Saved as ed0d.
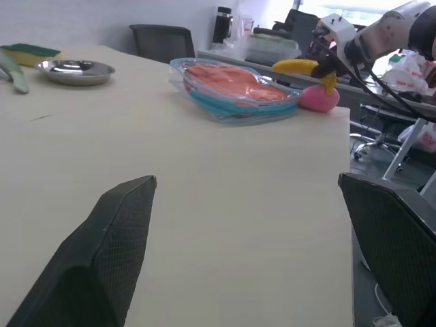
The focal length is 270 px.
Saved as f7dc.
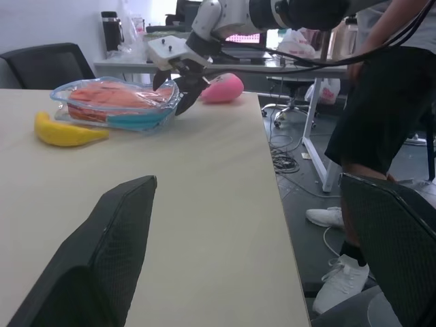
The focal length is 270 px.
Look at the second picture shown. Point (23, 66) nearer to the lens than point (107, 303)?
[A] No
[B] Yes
[A] No
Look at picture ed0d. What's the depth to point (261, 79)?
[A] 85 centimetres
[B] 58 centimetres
[B] 58 centimetres
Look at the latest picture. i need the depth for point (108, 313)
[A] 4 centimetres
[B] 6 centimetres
[B] 6 centimetres
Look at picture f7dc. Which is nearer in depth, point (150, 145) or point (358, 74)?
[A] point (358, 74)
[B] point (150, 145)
[B] point (150, 145)
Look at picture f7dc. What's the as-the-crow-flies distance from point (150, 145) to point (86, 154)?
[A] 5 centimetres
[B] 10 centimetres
[B] 10 centimetres
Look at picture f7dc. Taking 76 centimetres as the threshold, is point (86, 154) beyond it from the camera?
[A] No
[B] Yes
[A] No
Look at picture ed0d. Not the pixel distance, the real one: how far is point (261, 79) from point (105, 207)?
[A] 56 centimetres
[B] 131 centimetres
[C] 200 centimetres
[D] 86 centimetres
[A] 56 centimetres
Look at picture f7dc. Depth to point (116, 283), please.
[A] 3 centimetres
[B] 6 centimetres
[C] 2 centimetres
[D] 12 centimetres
[B] 6 centimetres
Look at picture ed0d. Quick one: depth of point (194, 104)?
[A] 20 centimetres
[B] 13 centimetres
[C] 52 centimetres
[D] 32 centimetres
[C] 52 centimetres
